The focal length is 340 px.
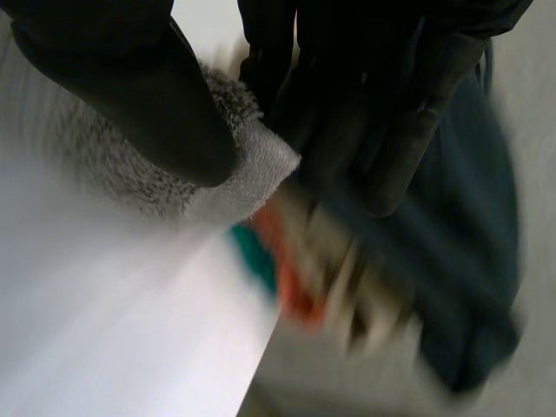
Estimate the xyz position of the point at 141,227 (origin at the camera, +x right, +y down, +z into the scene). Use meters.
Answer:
(-0.086, 0.014, 0.219)

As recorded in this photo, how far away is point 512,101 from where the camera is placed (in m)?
0.56

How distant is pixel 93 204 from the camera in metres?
0.20

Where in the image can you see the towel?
(252, 169)

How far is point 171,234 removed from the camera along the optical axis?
0.24 m

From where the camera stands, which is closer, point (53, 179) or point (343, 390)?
point (53, 179)

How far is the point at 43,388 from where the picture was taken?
0.16 meters

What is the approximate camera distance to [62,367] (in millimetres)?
164

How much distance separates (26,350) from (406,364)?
1017mm

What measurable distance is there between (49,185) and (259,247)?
0.16m

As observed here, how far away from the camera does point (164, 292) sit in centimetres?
22.3

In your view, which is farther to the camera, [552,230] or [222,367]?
[552,230]

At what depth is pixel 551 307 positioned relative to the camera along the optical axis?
2.370ft

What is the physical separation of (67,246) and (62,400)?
0.07 m

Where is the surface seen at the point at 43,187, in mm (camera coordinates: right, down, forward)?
(-119, -10, 174)

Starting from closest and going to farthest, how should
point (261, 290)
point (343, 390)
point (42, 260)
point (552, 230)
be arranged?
point (42, 260)
point (261, 290)
point (552, 230)
point (343, 390)

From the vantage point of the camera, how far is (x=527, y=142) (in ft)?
1.91

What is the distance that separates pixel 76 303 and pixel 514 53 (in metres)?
0.66
